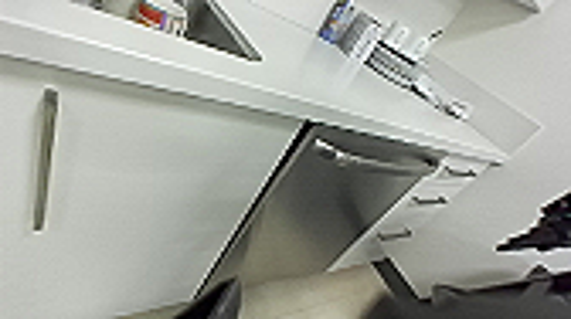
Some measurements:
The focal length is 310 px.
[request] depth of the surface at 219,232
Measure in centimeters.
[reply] Roughly 80.0 cm from the viewpoint.
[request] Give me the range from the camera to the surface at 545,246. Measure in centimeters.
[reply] The depth is 64.7 cm.
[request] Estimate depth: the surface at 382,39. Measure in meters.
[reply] Its depth is about 1.288 m.
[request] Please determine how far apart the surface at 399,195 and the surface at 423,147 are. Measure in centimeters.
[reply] Estimated: 25.9 cm.
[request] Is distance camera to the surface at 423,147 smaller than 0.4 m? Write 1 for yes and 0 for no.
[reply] 0
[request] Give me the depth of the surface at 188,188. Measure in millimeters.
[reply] Roughly 640 mm from the viewpoint.
